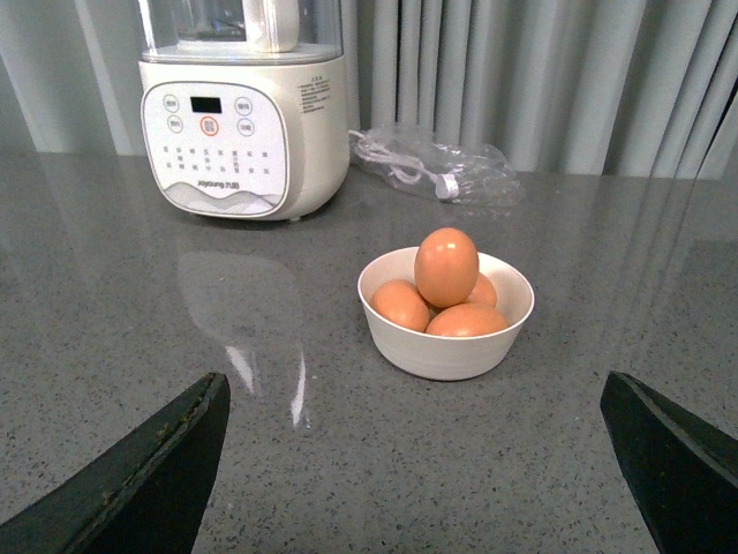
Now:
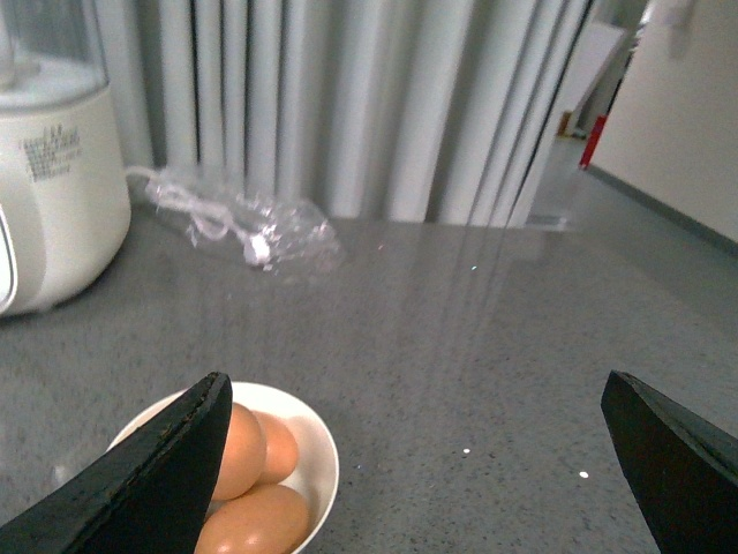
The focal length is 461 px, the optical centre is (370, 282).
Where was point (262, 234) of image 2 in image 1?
[452, 172]
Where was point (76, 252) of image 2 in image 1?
[321, 173]
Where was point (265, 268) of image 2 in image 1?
[454, 201]
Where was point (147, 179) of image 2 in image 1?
[357, 138]
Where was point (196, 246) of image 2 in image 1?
[396, 187]
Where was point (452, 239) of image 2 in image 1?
[634, 187]
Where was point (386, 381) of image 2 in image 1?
[568, 278]
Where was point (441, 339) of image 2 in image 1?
[621, 255]
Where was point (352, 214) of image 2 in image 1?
[529, 167]
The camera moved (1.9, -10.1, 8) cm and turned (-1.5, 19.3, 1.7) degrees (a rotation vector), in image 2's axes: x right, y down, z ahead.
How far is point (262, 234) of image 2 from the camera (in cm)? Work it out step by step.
Same point in image 1: (452, 172)
Lens distortion: small
Corrected for the turn = (452, 172) rotated by (1.5, -19.3, -1.7) degrees = (292, 159)
Parallax in y = 159 - 234 = -75 px
Pixels from centre = 159 - 282 = -123 px
Depth = (focal length * move down - pixels from centre * move ahead) / parallax = (461 * (-10.1) - (-123) * 8) / (-75) = (-4656.1 - (-984)) / (-75) = -3672.1 / (-75) = 49.0 cm
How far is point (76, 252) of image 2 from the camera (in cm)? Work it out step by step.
Same point in image 1: (321, 173)
Lens distortion: small
Corrected for the turn = (321, 173) rotated by (1.5, -19.3, -1.7) degrees = (146, 152)
Parallax in y = 152 - 252 = -100 px
Pixels from centre = 152 - 282 = -130 px
Depth = (focal length * move down - pixels from centre * move ahead) / parallax = (461 * (-10.1) - (-130) * 8) / (-100) = (-4656.1 - (-1040)) / (-100) = -3616.1 / (-100) = 36.2 cm
